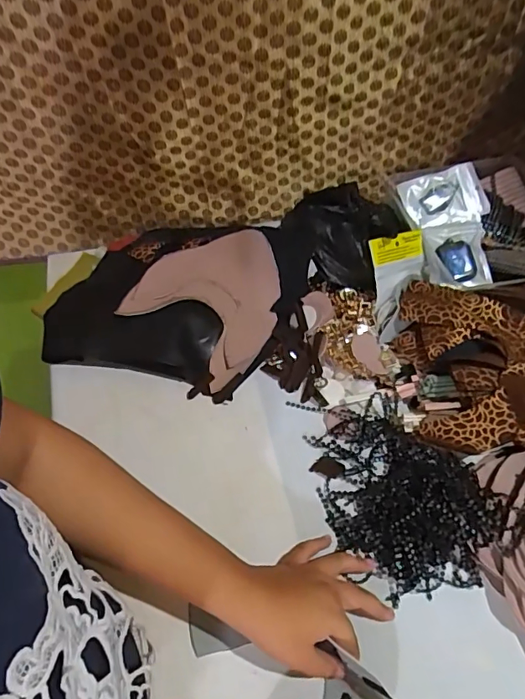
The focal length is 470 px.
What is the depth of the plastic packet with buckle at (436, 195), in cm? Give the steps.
Edges: (403, 212), (483, 189)
Physical size: about 10.5 cm
Size in pixels = sqrt((483 - 403)^2 + (212 - 189)^2) = 83 px
Depth = focal length * physical size / size in pixels = 470 * 10.5 / 83 = 59.5 cm
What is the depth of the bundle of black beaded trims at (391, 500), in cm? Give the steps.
Edges: (325, 419), (480, 583)
Physical size: about 22.0 cm
Size in pixels = sqrt((480 - 325)^2 + (583 - 419)^2) = 226 px
Depth = focal length * physical size / size in pixels = 470 * 22.0 / 226 = 45.8 cm
